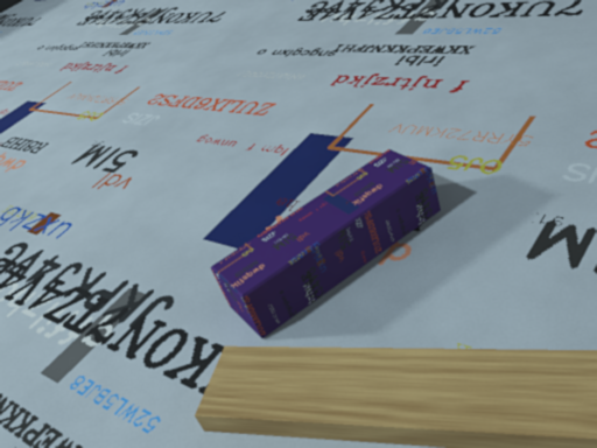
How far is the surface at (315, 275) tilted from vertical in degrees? 0°
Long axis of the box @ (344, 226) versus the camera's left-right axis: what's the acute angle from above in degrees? 34°
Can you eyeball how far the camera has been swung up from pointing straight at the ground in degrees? 55°
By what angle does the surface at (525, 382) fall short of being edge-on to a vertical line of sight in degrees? 90°
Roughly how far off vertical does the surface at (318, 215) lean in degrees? 90°
